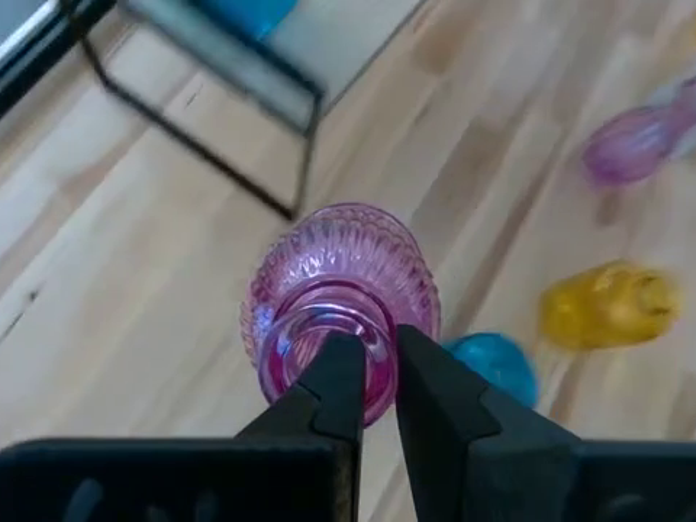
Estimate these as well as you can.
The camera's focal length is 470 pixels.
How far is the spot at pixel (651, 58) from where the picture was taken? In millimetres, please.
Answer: 490
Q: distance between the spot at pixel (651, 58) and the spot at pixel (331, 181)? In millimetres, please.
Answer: 372
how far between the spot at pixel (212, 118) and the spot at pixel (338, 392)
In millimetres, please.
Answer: 369
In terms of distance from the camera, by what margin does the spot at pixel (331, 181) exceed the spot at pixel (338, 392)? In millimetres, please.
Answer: 325
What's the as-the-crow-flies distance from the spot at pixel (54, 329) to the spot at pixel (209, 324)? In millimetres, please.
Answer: 109
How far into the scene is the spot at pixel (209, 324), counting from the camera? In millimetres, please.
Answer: 350
